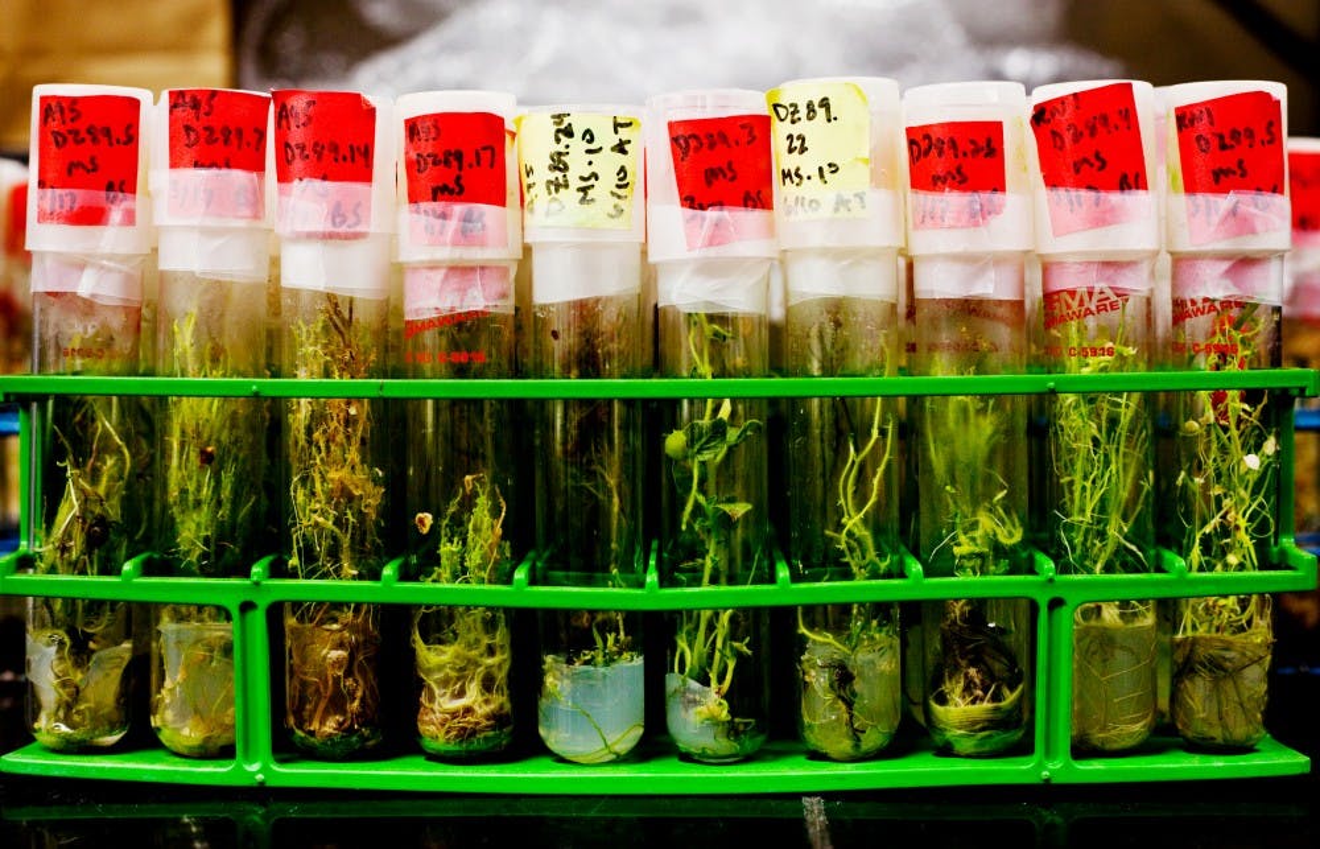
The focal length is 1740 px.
**Question:** Distance of the red label at (x=1089, y=156) from the lens? Reply in plain English.
**Answer:** About 40.5 centimeters from the camera.

**Question:** camera to the plantlet at (x=207, y=502) distance pls
Reply in plain English.
**Answer:** It's 42.0 centimeters away.

**Question:** What distance separates the white plastic cap at (x=335, y=190) from the test tube at (x=842, y=431)? Reply in plain English.
**Answer:** ~13.3 centimeters

**Question:** is the camera less than 90 centimeters away from the white plastic cap at (x=335, y=190)
Write 1 for yes and 0 for no.
**Answer:** 1

**Question:** What distance separates the yellow label at (x=821, y=149) from the camera? Reply in plain English.
**Answer:** I'd estimate 40.4 centimeters.

**Question:** Give me the range from the camera to the test tube at (x=842, y=431). Reply in plain English.
**Answer:** 41.7 centimeters, roughly.

